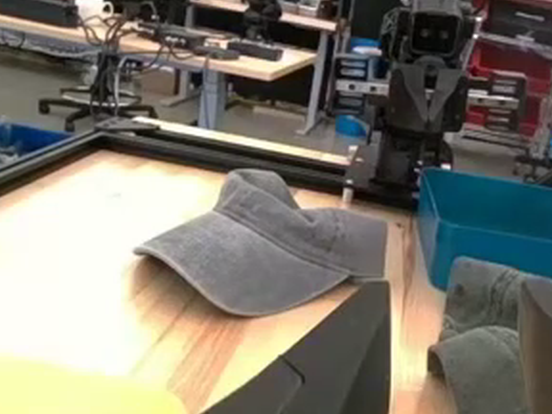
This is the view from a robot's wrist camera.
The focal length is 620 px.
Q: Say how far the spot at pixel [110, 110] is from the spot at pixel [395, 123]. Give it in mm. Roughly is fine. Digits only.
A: 2621
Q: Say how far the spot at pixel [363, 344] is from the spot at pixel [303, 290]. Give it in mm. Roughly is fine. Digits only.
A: 445
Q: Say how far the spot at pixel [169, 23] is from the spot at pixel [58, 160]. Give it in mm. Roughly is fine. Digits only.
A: 1960
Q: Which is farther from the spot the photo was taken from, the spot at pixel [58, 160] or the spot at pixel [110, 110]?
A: spot at pixel [110, 110]
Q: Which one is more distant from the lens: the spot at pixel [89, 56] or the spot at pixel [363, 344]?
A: spot at pixel [89, 56]
